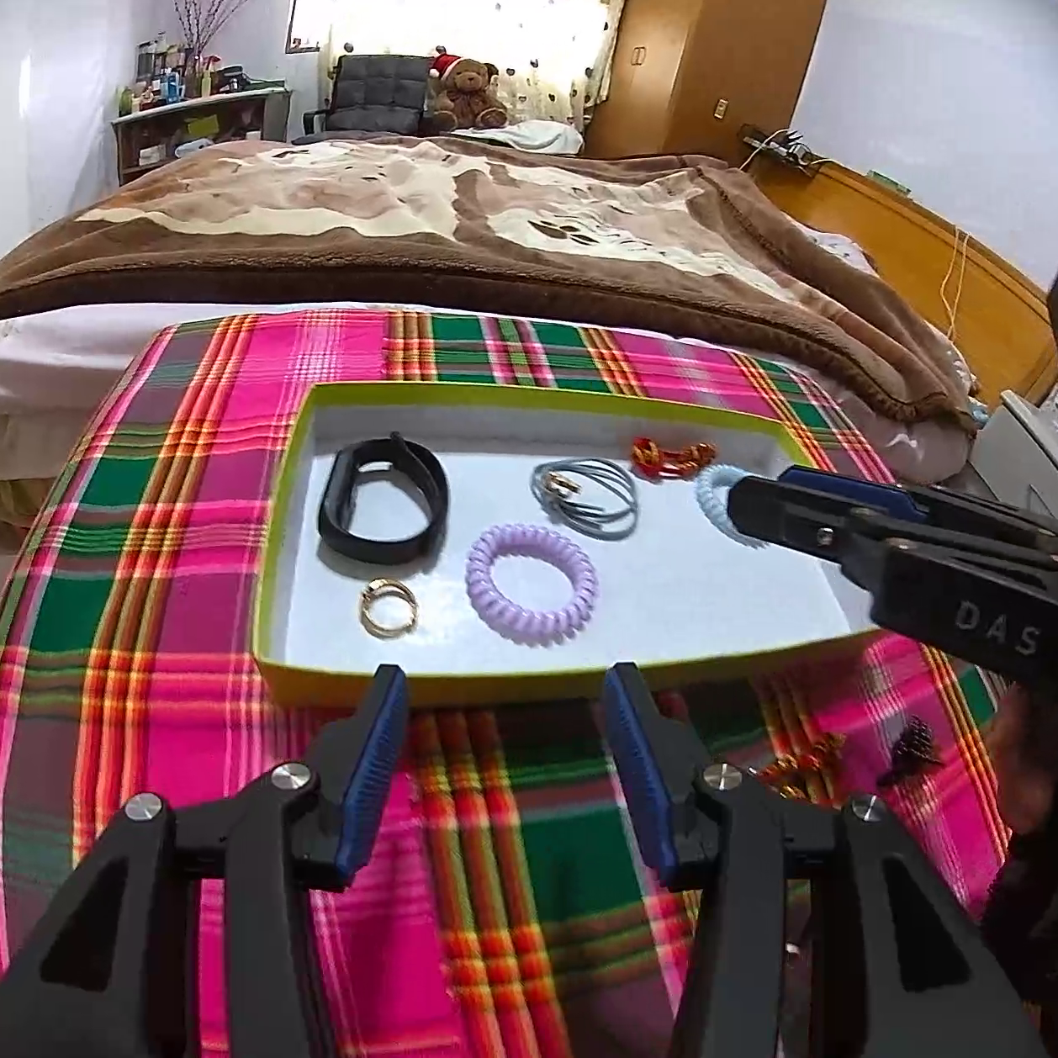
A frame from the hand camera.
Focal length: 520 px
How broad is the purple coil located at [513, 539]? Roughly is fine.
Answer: 5 centimetres
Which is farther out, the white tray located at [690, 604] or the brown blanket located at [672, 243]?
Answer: the brown blanket
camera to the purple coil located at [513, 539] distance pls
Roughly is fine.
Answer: 22 centimetres
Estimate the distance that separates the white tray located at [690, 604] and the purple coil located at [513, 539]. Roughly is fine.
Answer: 9 centimetres
